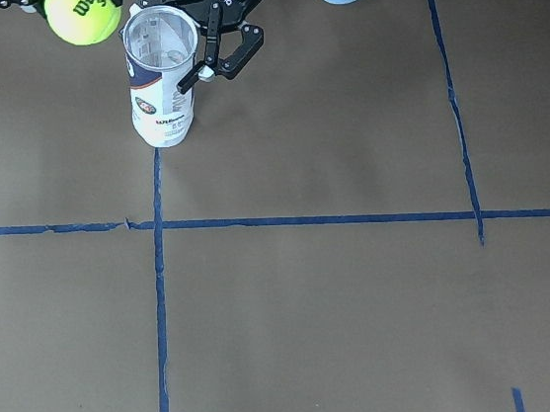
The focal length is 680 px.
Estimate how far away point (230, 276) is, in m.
0.81
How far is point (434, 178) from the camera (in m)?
0.88
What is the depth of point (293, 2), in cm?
97.8
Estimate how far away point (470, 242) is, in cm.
84.5
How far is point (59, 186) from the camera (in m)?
0.85
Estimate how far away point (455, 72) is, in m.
0.95
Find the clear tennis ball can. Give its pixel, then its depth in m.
(160, 42), 0.772 m
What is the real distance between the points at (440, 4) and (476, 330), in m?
0.47
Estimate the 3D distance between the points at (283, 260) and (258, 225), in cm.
5.3
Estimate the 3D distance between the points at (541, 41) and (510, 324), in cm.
41.3
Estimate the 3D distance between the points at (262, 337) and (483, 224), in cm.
31.4
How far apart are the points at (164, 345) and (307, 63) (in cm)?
41.8
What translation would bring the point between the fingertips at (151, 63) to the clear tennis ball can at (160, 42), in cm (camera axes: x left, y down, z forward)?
-0.6, -3.0, 5.2
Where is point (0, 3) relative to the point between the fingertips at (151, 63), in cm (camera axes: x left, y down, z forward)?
12.6, -4.1, -11.0
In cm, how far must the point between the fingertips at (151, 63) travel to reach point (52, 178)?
22.9
